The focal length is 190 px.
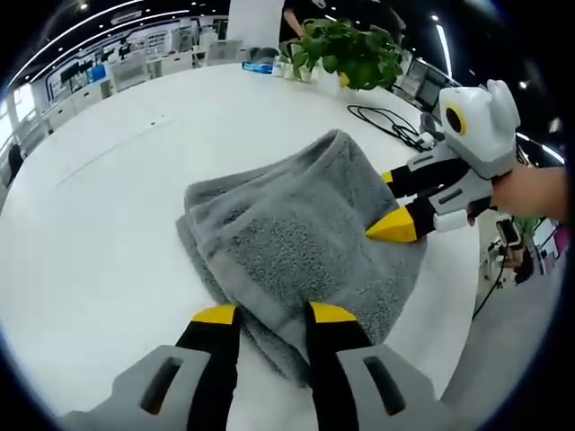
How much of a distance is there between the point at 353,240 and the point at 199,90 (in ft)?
1.726

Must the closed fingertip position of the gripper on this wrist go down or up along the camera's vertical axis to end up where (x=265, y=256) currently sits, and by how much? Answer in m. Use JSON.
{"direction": "up", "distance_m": 0.026}

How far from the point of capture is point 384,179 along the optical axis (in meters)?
0.186

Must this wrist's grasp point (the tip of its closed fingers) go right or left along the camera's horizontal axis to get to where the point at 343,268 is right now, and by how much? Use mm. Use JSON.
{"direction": "right", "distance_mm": 49}

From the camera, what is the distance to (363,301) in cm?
11.7

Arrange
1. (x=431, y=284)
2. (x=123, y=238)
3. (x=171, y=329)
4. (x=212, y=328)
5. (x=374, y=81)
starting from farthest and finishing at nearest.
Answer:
1. (x=374, y=81)
2. (x=431, y=284)
3. (x=123, y=238)
4. (x=171, y=329)
5. (x=212, y=328)

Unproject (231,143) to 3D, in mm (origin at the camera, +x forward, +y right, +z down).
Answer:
(248, -69, -106)

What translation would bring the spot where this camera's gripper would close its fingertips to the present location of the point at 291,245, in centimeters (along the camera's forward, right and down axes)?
(0.4, 1.0, -3.2)

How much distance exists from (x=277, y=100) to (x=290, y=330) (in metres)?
0.450

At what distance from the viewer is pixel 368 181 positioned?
0.167 meters

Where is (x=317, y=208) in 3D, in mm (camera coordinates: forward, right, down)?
(150, 29, -8)

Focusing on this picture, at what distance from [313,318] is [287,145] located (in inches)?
9.18

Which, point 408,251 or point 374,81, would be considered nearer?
point 408,251

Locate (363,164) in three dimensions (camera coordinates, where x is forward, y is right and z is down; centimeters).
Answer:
(16.8, 8.0, -5.2)

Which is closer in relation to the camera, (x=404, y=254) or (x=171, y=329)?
(x=171, y=329)

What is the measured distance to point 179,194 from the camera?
17.9cm

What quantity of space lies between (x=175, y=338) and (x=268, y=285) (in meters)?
0.082

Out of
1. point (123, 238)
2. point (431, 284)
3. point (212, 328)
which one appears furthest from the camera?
point (431, 284)

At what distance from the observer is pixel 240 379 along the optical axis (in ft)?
0.307

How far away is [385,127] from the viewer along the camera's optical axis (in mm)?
425

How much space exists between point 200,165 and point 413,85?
7010 mm

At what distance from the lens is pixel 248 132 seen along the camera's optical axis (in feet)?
0.893

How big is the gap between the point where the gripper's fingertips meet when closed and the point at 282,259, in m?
0.024

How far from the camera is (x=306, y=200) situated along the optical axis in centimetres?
15.1

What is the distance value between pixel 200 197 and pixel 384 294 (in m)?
0.164

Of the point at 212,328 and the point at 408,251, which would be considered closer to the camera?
the point at 212,328

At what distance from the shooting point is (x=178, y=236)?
0.151 metres
